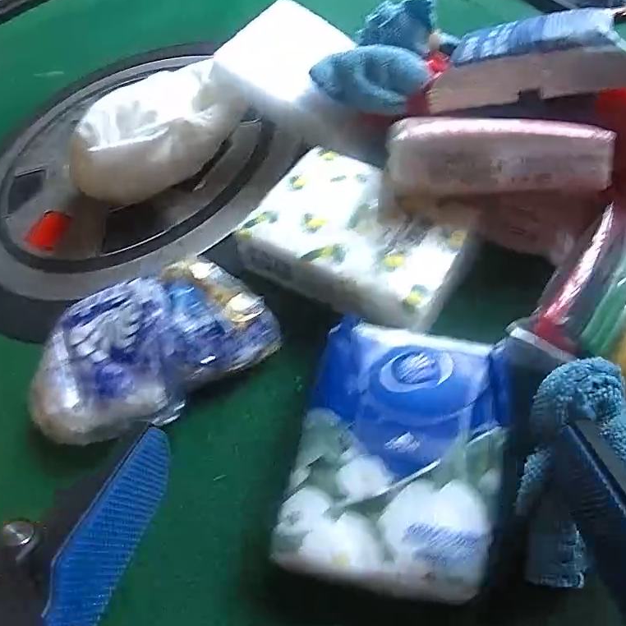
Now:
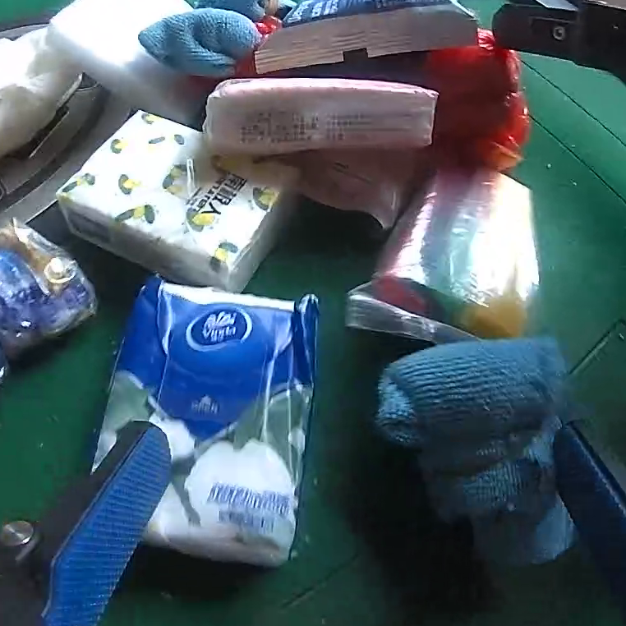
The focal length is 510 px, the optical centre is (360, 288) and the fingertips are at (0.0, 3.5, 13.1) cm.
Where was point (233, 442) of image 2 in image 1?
[433, 482]
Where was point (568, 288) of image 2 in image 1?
out of view
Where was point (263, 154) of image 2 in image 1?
[448, 195]
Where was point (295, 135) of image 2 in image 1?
[482, 177]
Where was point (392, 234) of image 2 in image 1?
[557, 274]
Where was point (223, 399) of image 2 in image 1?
[422, 439]
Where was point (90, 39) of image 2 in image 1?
[257, 74]
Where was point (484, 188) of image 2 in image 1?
out of view
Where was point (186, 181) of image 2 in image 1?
[372, 221]
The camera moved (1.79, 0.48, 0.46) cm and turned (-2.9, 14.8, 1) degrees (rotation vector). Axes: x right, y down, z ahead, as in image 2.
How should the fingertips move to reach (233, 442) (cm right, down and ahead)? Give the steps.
Match in image 1: (433, 482)
Lens distortion: too large to triangulate
Estimated depth ≈ 11.6 cm
Right of the camera ≈ -3.0 cm
Down from the camera ≈ 3.7 cm
From the fingertips = (right, down, depth) − fingertips = (-3.0, 3.7, 11.6) − (0.0, 3.5, 13.1) = (-3.0, 0.2, -1.5) cm
Would closing now pinch that exact spot? maybe
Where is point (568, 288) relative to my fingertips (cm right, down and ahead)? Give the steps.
Match in image 1: out of view, so can't triangulate
Estimated depth ≈ 19.1 cm
Right of the camera ≈ 8.3 cm
Down from the camera ≈ 0.0 cm
From the fingertips = (right, down, depth) − fingertips = (8.3, 0.0, 19.1) − (0.0, 3.5, 13.1) = (8.3, -3.5, 6.0) cm
Would closing now pinch that exact spot? no
